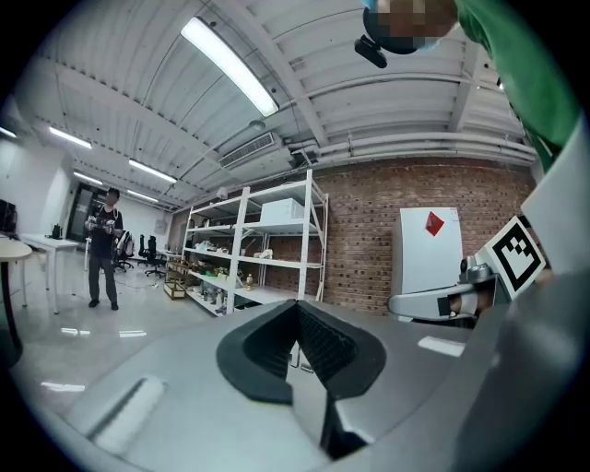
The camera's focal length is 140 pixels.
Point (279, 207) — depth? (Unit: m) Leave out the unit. 1.546
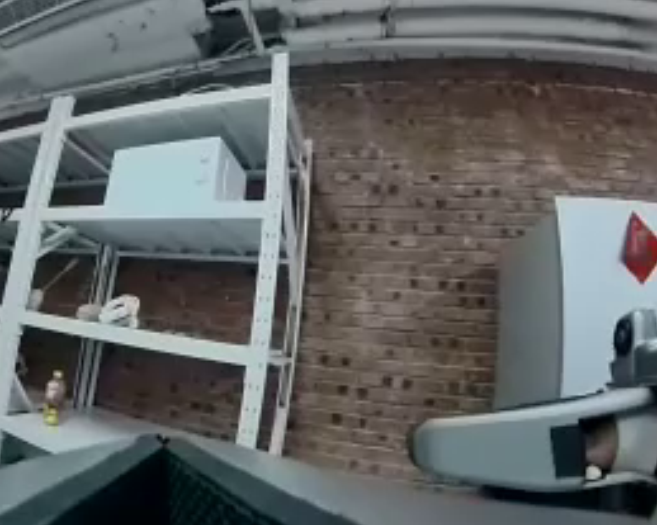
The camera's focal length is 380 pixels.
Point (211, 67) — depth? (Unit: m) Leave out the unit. 1.907
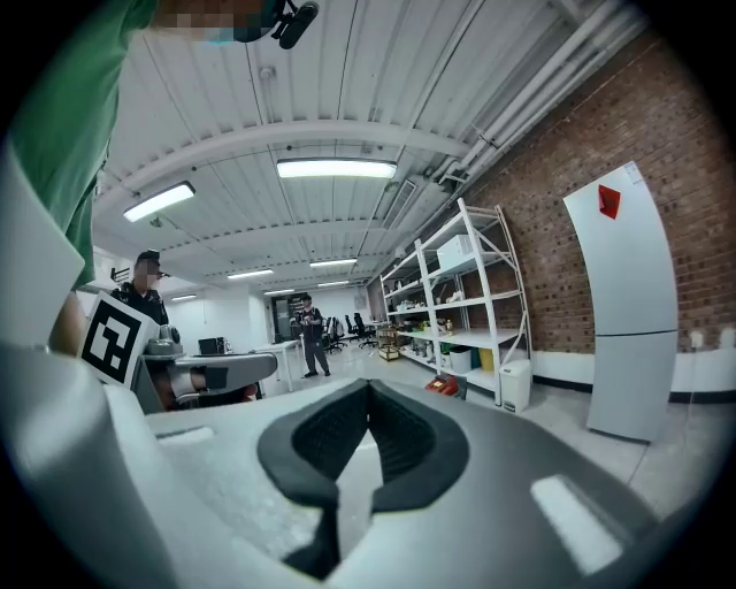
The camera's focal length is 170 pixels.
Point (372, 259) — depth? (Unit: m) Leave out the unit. 5.450
